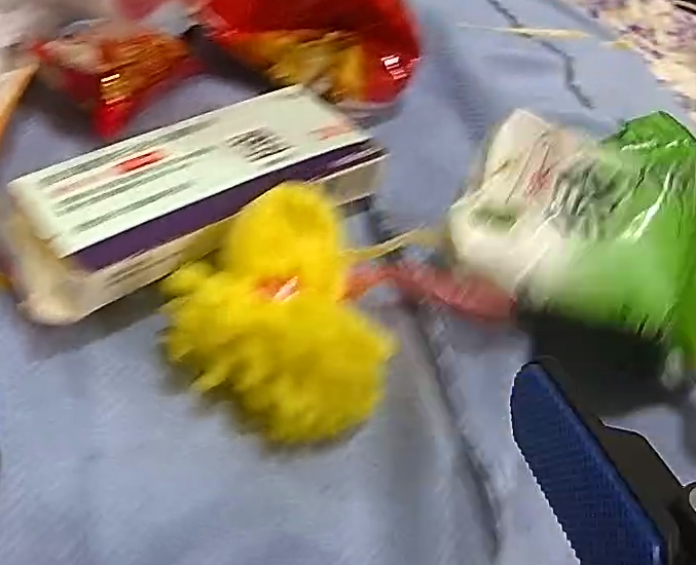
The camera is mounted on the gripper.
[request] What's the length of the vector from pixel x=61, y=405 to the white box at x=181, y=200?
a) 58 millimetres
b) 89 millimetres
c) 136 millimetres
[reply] a
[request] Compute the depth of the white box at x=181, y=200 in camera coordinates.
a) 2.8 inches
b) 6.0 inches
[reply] b
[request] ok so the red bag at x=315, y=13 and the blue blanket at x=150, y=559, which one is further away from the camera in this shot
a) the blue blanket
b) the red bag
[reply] b
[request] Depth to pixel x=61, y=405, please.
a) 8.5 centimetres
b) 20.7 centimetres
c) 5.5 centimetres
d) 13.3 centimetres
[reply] d
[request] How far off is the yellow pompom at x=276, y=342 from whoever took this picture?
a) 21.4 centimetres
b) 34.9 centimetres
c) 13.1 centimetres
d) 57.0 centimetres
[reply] c
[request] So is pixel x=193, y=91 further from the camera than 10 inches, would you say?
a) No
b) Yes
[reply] a
